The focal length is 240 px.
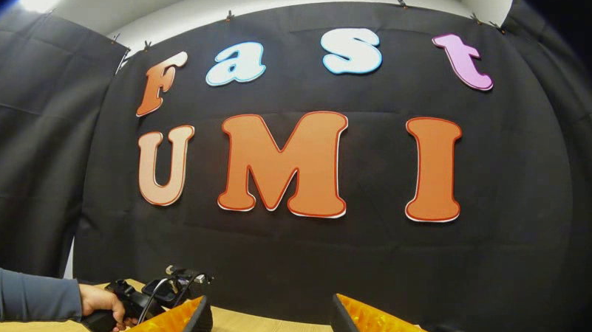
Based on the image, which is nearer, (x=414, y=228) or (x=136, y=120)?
(x=414, y=228)

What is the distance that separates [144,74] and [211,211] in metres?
0.83

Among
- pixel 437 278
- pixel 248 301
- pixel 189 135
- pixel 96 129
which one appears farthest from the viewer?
pixel 96 129

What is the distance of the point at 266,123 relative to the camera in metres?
0.65

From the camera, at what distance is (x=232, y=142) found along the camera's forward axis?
656mm

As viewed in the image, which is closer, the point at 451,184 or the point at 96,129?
the point at 451,184

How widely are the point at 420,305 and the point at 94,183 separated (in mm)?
1275

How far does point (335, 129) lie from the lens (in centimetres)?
59.5

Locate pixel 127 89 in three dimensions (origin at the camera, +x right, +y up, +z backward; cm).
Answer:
(-75.8, 44.6, -85.0)

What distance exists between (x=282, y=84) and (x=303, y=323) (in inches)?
30.56

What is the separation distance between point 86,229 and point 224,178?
2.400 ft

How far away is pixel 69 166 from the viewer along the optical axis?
642mm

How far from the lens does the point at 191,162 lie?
685 mm

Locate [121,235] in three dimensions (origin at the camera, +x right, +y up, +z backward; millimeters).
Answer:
(-693, -294, -717)

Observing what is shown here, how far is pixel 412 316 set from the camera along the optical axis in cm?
45.8

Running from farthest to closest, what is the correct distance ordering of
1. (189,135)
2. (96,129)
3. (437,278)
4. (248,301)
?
1. (96,129)
2. (189,135)
3. (248,301)
4. (437,278)

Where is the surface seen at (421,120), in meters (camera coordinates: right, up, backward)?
(0.331, 0.145, -0.554)

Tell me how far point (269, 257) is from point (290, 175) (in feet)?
0.83

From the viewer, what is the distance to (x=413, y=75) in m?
0.58

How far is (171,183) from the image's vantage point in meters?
0.69

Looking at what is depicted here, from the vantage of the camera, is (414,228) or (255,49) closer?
(414,228)

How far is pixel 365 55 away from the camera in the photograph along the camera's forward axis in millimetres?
630

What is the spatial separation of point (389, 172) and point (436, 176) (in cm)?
12.7
